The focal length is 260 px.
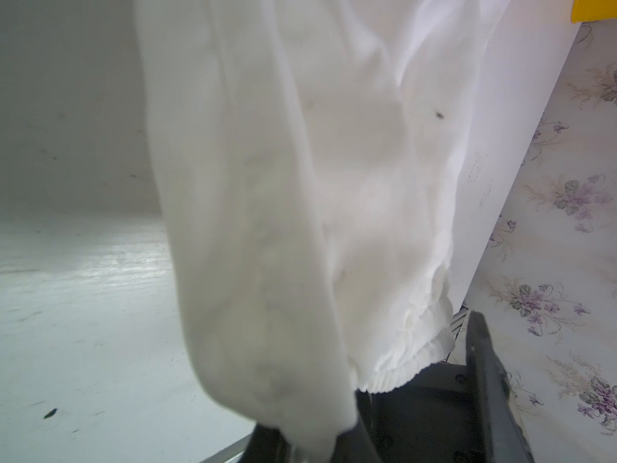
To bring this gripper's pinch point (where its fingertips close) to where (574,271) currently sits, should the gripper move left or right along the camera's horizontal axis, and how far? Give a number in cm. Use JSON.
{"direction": "right", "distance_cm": 57.7}

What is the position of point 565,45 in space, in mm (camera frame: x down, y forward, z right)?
(-313, 451, 461)

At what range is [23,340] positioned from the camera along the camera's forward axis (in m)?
0.104

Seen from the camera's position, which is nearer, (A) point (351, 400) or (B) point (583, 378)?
(A) point (351, 400)

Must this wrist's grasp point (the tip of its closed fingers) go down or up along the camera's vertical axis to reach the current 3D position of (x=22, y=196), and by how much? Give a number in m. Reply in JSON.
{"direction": "up", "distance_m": 0.061}

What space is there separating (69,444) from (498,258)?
0.793 metres

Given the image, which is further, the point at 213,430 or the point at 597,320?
the point at 597,320

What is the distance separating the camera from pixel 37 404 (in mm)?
115

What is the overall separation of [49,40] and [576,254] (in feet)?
2.685

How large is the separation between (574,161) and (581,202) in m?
0.087

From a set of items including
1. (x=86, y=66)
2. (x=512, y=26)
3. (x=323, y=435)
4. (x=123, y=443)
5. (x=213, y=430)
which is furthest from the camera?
(x=512, y=26)

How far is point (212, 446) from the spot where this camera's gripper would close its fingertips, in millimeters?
165

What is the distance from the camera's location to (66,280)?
10.6 cm

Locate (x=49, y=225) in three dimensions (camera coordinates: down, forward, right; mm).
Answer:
(-2, 97, -95)

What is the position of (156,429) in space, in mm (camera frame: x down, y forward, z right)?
(113, 161, -92)

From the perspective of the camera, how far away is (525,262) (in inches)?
24.06

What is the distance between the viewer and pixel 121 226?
0.365 feet

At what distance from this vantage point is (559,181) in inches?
22.46

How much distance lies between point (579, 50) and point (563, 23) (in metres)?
0.245

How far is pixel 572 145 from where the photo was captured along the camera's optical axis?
0.557 m

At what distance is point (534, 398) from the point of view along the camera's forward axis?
0.603 meters

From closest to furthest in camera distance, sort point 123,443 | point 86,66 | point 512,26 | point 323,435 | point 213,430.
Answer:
point 323,435
point 86,66
point 123,443
point 213,430
point 512,26

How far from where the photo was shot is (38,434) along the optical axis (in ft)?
0.392

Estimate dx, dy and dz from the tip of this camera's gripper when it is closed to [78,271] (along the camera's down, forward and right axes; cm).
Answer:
(-3.4, 1.2, -9.6)

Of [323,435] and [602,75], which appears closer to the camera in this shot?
[323,435]

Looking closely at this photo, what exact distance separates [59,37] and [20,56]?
12mm

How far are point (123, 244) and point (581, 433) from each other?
892mm
